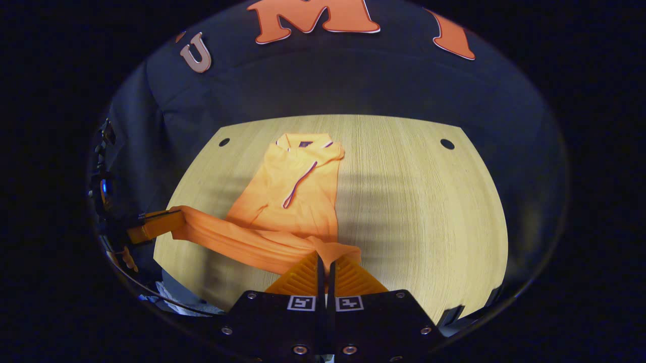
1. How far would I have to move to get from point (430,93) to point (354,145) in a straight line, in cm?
35.9 cm
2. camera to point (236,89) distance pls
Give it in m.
0.450 m
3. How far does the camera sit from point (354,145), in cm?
44.7 cm
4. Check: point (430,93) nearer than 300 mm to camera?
no
